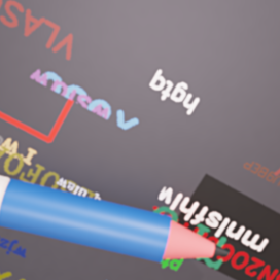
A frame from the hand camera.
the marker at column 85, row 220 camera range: 17.4 centimetres.
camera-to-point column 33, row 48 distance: 17.3 centimetres.
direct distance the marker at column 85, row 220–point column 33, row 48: 5.8 centimetres.
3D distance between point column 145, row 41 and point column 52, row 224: 6.6 centimetres.
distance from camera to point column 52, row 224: 17.4 centimetres.
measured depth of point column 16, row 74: 17.6 centimetres.
